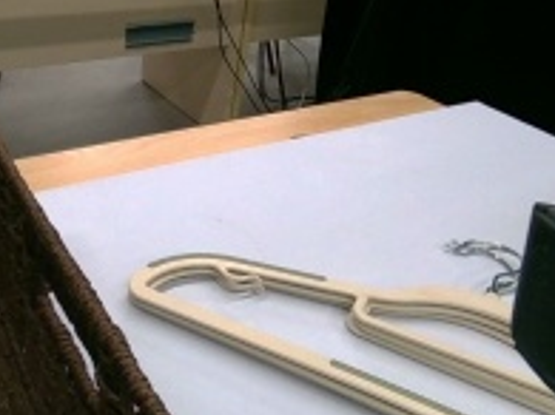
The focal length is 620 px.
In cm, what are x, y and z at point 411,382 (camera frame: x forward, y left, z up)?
(38.4, -7.6, -10.3)

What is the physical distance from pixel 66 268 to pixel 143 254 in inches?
8.44

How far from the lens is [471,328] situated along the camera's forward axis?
0.436m

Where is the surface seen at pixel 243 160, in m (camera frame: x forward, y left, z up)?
(0.590, 0.034, 0.045)

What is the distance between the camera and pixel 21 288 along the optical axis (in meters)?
0.297

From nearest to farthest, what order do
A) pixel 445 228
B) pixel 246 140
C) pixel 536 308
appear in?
pixel 536 308 → pixel 445 228 → pixel 246 140

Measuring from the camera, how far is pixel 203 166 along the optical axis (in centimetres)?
56.7

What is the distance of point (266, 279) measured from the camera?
43.5 centimetres

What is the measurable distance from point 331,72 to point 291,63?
520 millimetres

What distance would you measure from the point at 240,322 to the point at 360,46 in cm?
136.1

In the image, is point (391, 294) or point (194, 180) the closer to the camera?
point (391, 294)

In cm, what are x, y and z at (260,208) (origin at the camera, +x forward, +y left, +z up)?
(51.9, 1.6, -0.1)

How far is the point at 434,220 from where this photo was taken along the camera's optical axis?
549 millimetres

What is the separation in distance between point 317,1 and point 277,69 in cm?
30.5

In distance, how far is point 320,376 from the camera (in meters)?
0.364

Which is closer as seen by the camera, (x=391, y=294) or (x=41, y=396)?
(x=41, y=396)

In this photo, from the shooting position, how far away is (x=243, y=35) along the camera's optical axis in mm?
1818

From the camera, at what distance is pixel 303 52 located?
7.443ft

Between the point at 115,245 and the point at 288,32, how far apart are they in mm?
1588

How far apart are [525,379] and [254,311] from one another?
0.531 ft

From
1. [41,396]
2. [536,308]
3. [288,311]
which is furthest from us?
[288,311]

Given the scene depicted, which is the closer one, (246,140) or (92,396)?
(92,396)

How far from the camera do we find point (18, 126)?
1849 mm
